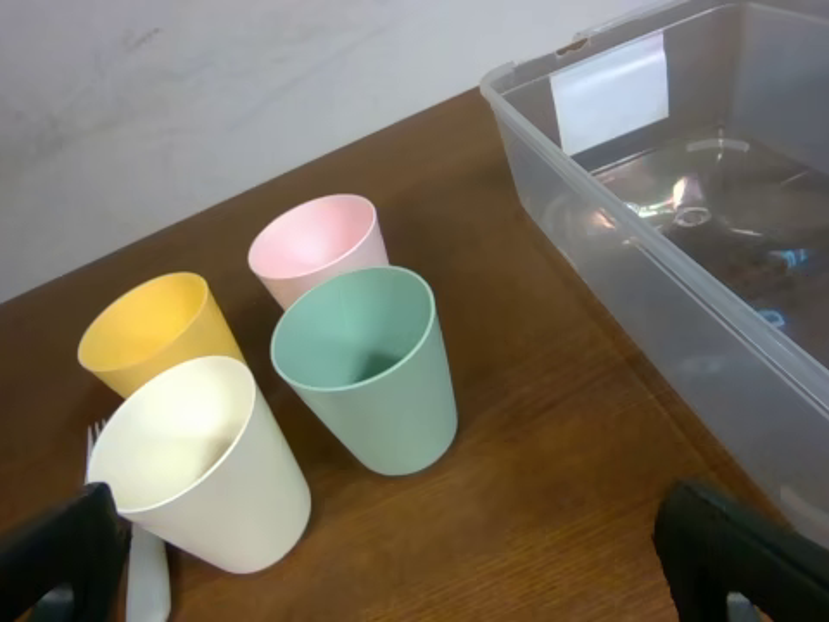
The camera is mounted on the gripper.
The side of the gripper that the container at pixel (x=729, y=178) is on is the right.
To be level with the container, the gripper must still advance 29.7 centimeters.
